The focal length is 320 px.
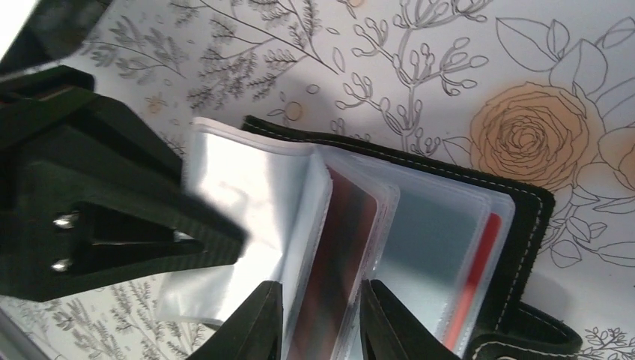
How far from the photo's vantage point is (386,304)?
2.93 inches

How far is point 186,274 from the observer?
14.7 cm

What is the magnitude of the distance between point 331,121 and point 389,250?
61mm

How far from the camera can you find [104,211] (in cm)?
13.6

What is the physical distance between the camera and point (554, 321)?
0.11 m

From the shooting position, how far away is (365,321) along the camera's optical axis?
0.09 meters

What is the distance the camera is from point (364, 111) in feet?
0.45

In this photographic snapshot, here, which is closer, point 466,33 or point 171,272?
point 466,33

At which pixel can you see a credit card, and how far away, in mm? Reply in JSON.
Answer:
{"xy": [341, 226], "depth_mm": 124}

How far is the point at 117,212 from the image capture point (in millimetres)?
141

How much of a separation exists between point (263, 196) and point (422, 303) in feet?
0.25

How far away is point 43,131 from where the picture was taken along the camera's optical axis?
0.331ft

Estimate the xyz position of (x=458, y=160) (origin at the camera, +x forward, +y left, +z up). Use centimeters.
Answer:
(12.3, -5.4, 0.9)

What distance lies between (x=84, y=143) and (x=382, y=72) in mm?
113

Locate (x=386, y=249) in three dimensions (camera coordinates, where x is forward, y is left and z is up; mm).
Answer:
(130, -27, -27)

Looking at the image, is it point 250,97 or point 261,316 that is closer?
point 261,316

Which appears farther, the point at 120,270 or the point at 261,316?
the point at 120,270

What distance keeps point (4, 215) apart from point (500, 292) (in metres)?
0.17
